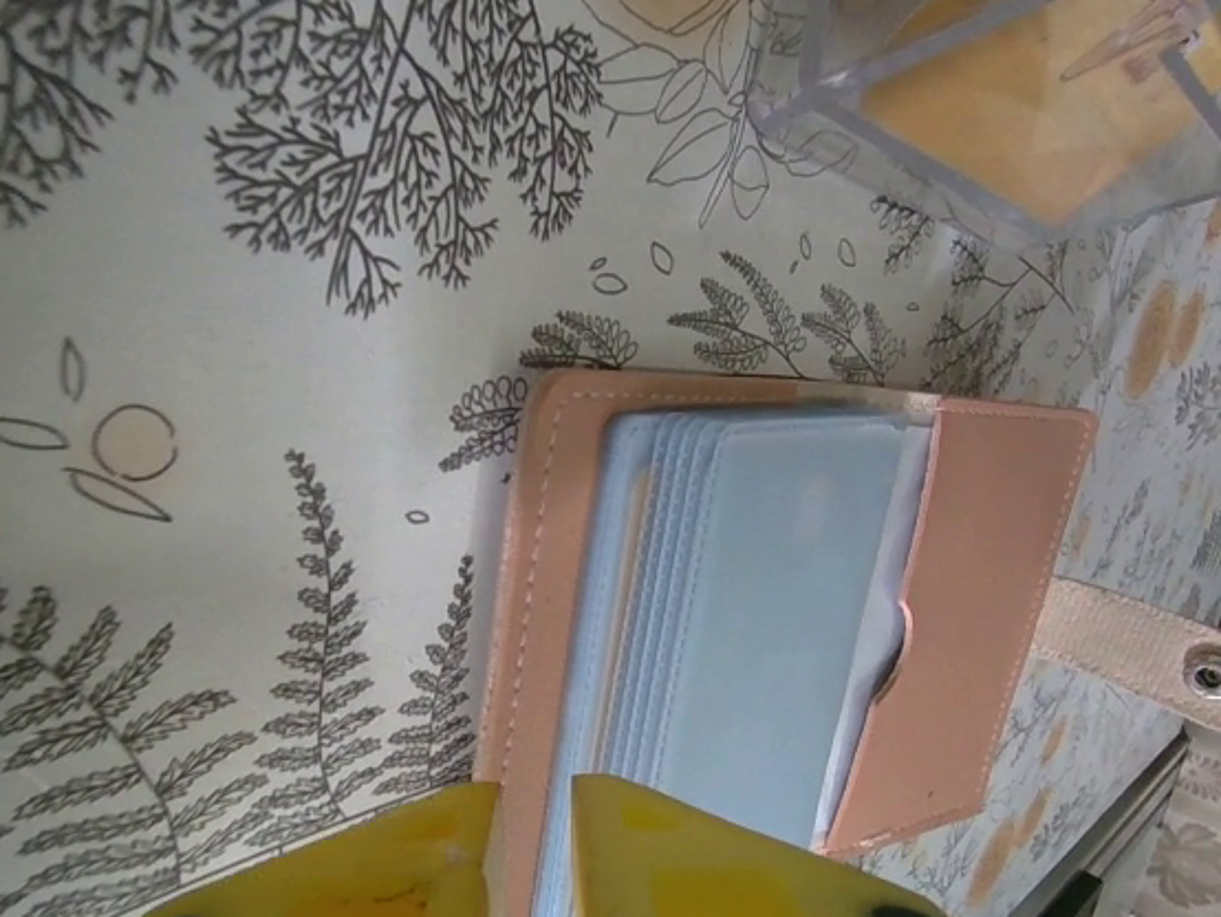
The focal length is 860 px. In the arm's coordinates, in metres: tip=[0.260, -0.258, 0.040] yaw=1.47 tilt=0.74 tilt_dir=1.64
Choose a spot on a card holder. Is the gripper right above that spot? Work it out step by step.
Card holder: at (759, 638)
Where the gripper would land: (411, 728)
Gap right in the image ≈ 0.053 m
Gap up in the image ≈ -0.001 m
Image right, in the arm's axes = (cos(yaw), sin(yaw)) = (cos(1.47), sin(1.47)) = (0.101, 0.995)
Image up, in the arm's axes = (-sin(yaw), cos(yaw)) = (-0.995, 0.101)
Move = gap right × image right + gap up × image up = 0.053 × (0.101, 0.995) + (-0.001) × (-0.995, 0.101) = (0.006, 0.053) m
Target = tip + move = (0.260, -0.258) + (0.006, 0.053) = (0.266, -0.205) m
Distance to move = √(0.006² + 0.053²) = 0.053 m
Lined up (within 0.02 m)? 0.053 ≥ 0.02, so no
